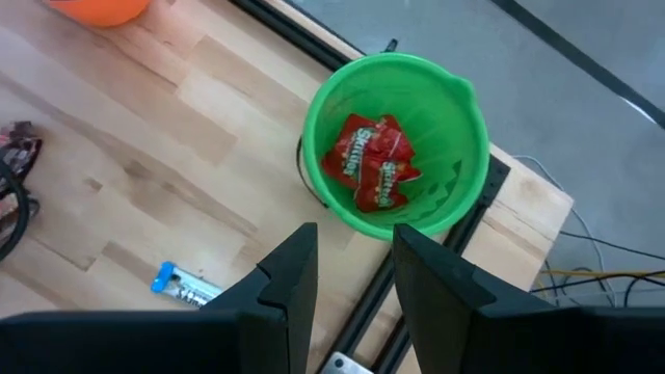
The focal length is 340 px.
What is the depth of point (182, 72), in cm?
41.0
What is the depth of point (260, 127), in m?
0.414
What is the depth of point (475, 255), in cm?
42.9
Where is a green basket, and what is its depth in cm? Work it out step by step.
Location: (456, 114)
Edges: (311, 104), (481, 189)
Apparent size = √((481 - 311)² + (189 - 104)²) = 190 px
Real size ≈ 16.7 cm
Depth = focal length × real size / apparent size = 340 × 16.7 / 190 = 29.9 cm
